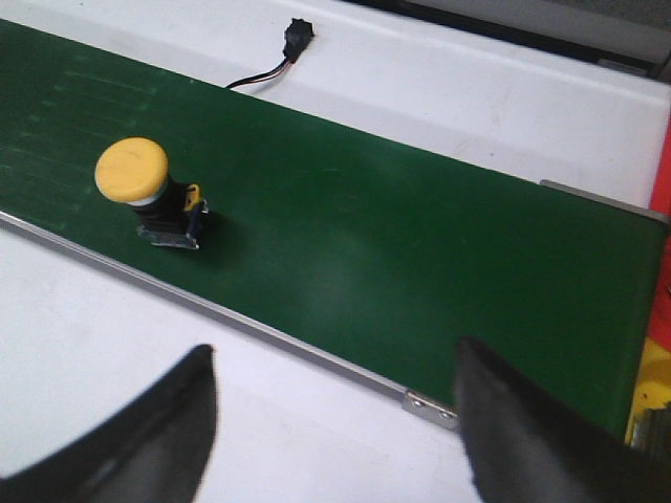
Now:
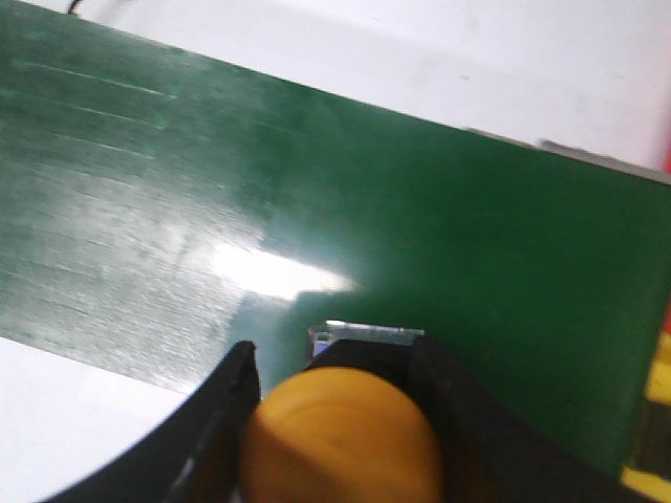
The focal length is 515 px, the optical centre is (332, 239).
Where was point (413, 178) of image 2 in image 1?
[447, 197]
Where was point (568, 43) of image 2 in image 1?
[571, 135]
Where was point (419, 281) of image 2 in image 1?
[449, 265]
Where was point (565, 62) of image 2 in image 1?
[569, 147]
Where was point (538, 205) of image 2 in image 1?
[537, 220]
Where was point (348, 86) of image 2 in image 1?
hidden
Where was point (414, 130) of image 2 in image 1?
[449, 167]
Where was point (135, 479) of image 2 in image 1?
on the gripper
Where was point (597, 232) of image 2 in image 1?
[581, 240]
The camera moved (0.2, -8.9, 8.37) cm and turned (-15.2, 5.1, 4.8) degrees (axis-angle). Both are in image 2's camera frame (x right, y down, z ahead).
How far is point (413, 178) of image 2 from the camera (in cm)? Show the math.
In image 1: (447, 197)
Lens distortion: small
Corrected for the turn = (447, 197) rotated by (15.2, -5.1, -4.8) degrees = (395, 47)
Disparity in y = 47 - 178 = -131 px
Pixels from centre = 47 - 239 = -192 px
Depth = (focal length * move down - pixels from centre * move ahead) / disparity = (515 * (-8.9) - (-192) * 8.37) / (-131) = (-4583.5 - (-1607.04)) / (-131) = -2976.46 / (-131) = 22.7 cm
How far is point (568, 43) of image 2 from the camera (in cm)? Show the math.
In image 1: (571, 135)
Lens distortion: small
Corrected for the turn = (571, 135) rotated by (15.2, -5.1, -4.8) degrees = (522, -32)
Disparity in y = -32 - 43 = -75 px
Pixels from centre = -32 - 239 = -271 px
Depth = (focal length * move down - pixels from centre * move ahead) / disparity = (515 * (-8.9) - (-271) * 8.37) / (-75) = (-4583.5 - (-2268.27)) / (-75) = -2315.23 / (-75) = 30.9 cm
